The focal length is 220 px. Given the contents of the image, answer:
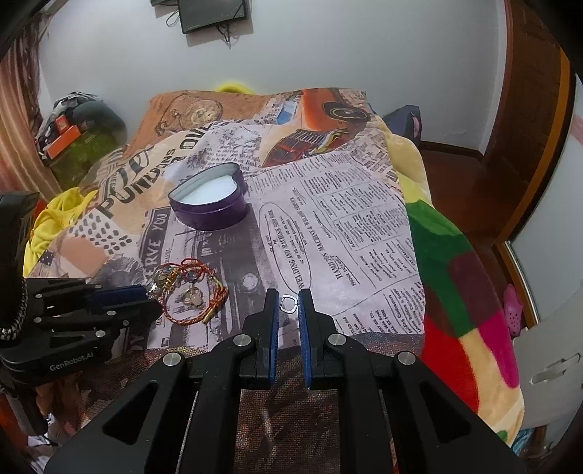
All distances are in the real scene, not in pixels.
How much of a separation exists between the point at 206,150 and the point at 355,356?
1.226 feet

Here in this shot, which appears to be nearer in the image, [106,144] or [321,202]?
[321,202]

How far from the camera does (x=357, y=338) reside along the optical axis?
0.439 ft

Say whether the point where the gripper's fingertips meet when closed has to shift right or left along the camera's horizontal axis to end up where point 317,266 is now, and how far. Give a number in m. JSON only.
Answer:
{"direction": "right", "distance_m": 0.026}

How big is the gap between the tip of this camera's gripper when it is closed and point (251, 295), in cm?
4.9

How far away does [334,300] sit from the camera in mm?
155

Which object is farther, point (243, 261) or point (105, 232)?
point (105, 232)

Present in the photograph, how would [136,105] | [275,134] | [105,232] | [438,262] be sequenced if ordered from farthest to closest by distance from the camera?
1. [136,105]
2. [275,134]
3. [105,232]
4. [438,262]

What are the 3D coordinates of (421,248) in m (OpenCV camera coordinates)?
(0.135, 0.007, 0.191)

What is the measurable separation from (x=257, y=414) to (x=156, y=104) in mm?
836

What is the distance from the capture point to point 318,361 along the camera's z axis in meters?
0.071

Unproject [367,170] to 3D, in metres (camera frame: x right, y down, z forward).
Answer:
(0.116, -0.098, 0.288)

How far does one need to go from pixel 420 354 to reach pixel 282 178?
0.842 ft

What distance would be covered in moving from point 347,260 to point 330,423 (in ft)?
0.414

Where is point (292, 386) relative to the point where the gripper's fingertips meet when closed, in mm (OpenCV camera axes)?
(4, 51, -13)

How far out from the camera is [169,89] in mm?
1117

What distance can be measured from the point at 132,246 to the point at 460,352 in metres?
0.326

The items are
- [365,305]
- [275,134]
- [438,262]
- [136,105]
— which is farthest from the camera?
[136,105]

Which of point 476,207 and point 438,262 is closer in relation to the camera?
point 438,262

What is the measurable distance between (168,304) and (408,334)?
0.621ft

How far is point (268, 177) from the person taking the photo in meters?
0.302

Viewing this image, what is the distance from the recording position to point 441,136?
132.7cm

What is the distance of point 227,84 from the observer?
3.747 feet

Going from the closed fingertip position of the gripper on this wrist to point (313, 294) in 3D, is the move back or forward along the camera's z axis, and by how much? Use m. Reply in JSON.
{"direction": "forward", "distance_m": 0.032}

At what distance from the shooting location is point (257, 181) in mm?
300

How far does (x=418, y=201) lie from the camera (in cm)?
24.2

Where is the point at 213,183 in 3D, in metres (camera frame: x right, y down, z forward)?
(-0.092, -0.074, 0.277)
